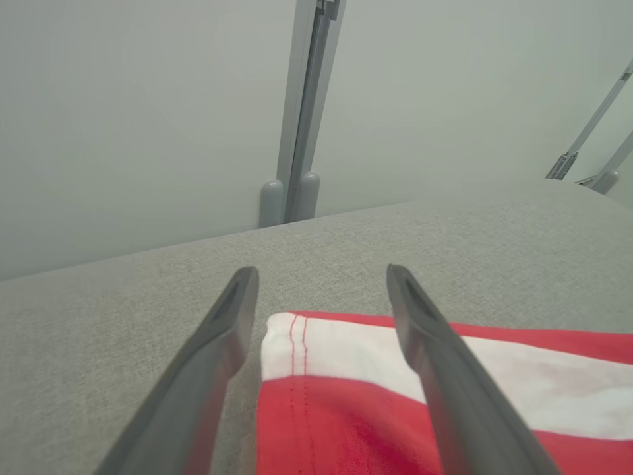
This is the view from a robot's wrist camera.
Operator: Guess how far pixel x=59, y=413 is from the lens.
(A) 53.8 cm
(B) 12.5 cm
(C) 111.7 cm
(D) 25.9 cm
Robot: (B) 12.5 cm
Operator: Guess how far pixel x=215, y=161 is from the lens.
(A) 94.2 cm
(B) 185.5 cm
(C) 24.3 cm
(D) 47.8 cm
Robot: (D) 47.8 cm
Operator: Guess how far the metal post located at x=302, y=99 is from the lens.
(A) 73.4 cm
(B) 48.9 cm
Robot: (B) 48.9 cm
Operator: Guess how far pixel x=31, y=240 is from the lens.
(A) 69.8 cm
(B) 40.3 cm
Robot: (B) 40.3 cm
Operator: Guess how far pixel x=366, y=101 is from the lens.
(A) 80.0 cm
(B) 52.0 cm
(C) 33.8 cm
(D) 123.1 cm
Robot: (B) 52.0 cm
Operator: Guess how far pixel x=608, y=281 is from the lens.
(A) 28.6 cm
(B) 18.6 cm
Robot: (A) 28.6 cm
